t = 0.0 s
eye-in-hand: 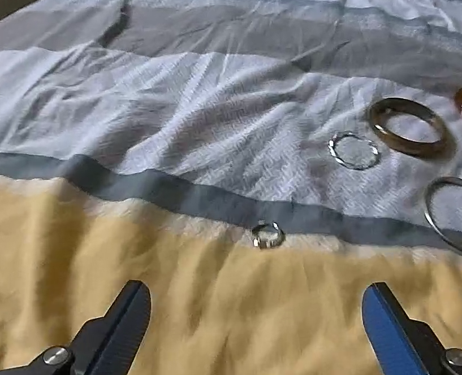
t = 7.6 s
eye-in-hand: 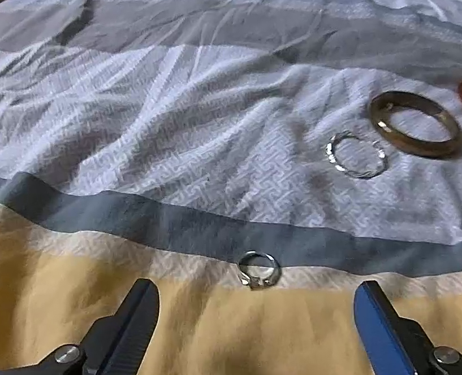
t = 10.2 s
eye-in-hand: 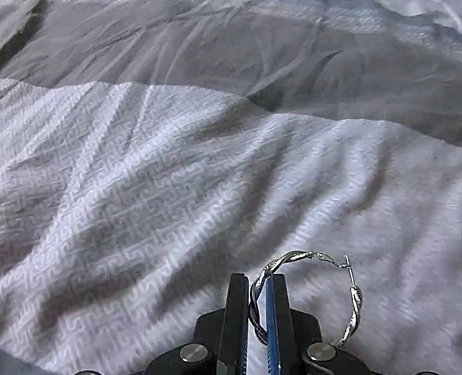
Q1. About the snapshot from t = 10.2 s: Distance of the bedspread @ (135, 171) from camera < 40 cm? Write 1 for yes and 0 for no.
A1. 1

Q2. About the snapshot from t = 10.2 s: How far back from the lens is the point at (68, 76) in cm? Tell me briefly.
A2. About 23.8 cm.

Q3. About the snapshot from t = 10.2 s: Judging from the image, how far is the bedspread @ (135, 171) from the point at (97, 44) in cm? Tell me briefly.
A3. Estimated: 16.0 cm.

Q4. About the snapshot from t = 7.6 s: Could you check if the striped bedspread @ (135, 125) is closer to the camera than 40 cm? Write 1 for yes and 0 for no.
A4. 1

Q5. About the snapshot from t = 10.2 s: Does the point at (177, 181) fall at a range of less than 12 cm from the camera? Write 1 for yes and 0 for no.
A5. 0

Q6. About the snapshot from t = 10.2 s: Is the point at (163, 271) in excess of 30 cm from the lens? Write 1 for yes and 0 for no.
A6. 0

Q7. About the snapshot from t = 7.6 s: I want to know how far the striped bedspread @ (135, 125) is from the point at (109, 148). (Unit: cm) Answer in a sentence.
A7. I get 2.6 cm.

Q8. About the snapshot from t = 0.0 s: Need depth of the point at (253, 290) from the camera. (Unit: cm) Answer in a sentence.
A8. That's 18.2 cm.

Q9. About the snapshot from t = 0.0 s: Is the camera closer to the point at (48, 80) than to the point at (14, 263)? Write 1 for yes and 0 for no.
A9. 0

